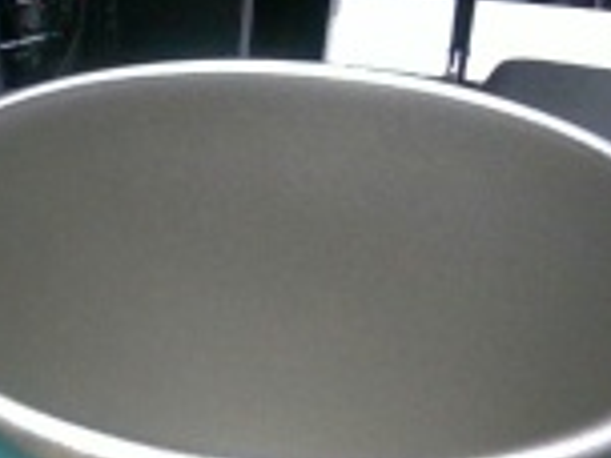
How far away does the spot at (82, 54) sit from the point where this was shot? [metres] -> 1.939 metres
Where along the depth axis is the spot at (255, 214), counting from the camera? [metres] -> 0.117 metres
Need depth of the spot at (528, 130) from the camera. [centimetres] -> 10.4 centimetres
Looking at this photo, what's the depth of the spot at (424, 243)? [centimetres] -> 11.1 centimetres
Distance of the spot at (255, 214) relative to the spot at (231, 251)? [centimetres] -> 0.6 centimetres
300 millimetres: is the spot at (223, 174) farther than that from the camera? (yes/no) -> No
